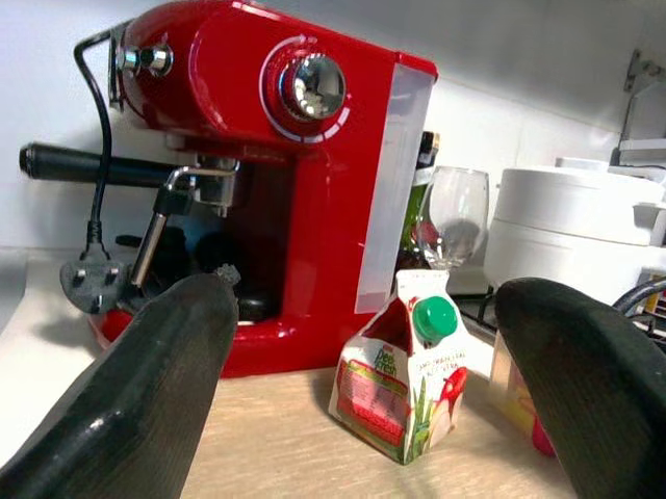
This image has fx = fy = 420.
the carton distance to camera (millimetres) = 266
the carton span across (millimetres) = 84
